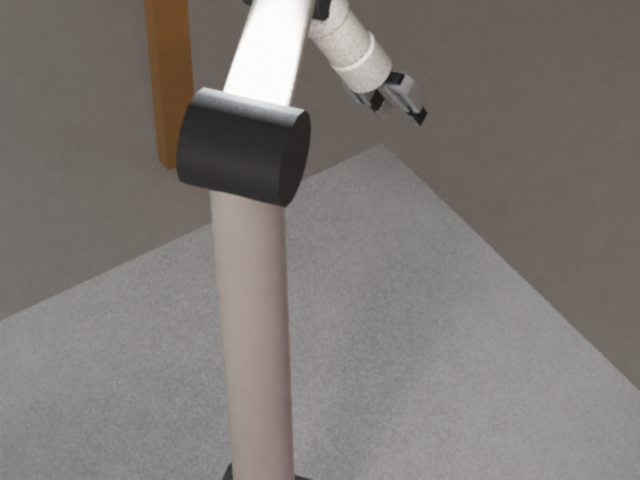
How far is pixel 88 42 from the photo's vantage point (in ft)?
12.29

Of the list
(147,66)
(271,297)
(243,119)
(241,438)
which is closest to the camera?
(243,119)

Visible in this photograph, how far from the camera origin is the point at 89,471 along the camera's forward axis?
6.655 feet

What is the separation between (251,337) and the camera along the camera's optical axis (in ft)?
4.96

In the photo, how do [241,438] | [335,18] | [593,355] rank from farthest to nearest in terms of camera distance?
[593,355]
[335,18]
[241,438]

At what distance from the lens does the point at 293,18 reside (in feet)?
5.25

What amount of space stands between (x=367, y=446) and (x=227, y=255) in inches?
26.42

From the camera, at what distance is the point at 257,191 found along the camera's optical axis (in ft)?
4.45

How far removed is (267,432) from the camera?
1619 mm

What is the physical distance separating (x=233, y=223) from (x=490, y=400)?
0.78m

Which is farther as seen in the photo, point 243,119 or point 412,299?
point 412,299

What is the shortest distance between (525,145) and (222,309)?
6.840 ft

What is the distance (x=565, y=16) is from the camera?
3.81 meters

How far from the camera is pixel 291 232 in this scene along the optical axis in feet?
7.57

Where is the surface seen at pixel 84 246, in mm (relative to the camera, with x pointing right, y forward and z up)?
(-460, 3310, -13)

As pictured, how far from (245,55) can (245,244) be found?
7.25 inches

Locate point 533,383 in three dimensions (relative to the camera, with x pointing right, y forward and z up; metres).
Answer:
(0.267, 2.123, -0.180)

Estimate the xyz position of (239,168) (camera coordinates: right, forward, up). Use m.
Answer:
(-0.064, 1.346, 0.057)

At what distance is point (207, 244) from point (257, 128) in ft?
3.15

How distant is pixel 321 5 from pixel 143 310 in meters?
0.59

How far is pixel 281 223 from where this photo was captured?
1.43 meters

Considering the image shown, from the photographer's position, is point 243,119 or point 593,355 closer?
point 243,119

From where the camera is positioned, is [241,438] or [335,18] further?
[335,18]
